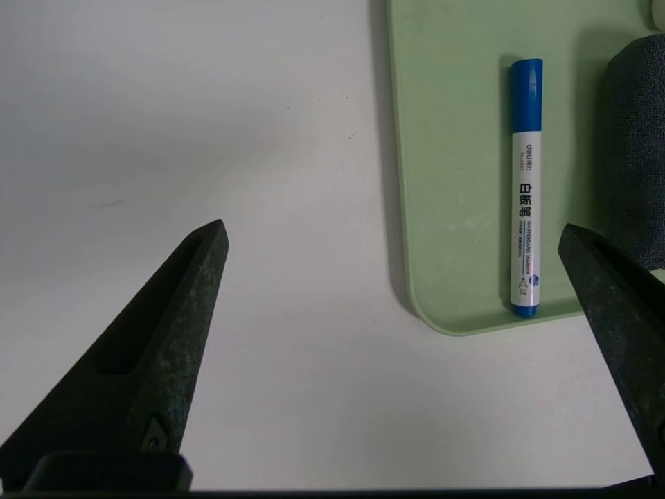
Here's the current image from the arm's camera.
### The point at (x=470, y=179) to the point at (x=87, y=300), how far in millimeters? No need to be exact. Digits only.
213

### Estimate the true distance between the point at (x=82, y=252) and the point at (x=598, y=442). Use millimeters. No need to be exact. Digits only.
345

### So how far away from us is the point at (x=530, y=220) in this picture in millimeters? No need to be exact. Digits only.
245

